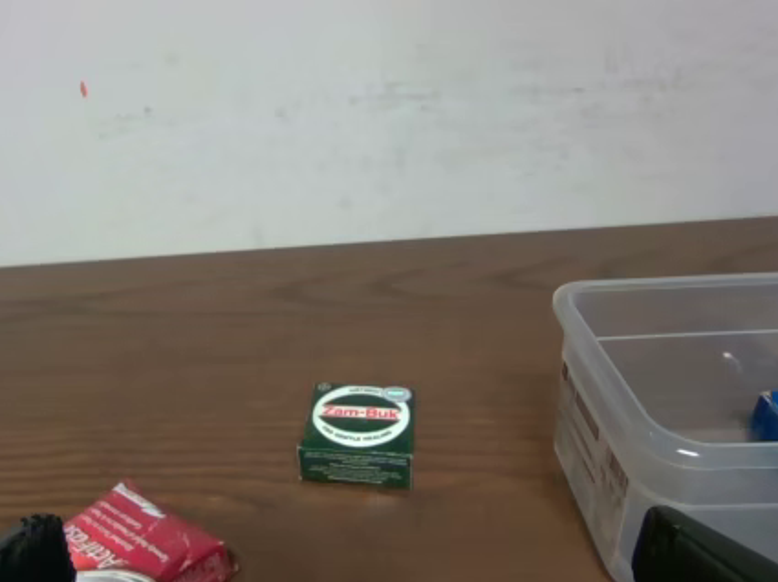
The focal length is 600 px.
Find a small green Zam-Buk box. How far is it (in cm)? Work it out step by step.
Pixel: (356, 449)
Edge pixels: (305, 432), (413, 438)
Apparent size = sqrt((413 - 305)**2 + (438 - 432)**2) = 108 px
Actual size ~ 5.9 cm
Distance = focal length * actual size / apparent size = 600 * 5.9 / 108 = 32.8 cm
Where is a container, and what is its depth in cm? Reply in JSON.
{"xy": [685, 344], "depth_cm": 32.5}
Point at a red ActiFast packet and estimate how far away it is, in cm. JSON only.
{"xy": [152, 564], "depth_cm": 24.9}
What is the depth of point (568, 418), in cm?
30.8
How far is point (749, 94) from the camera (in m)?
0.555
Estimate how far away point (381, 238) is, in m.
0.617
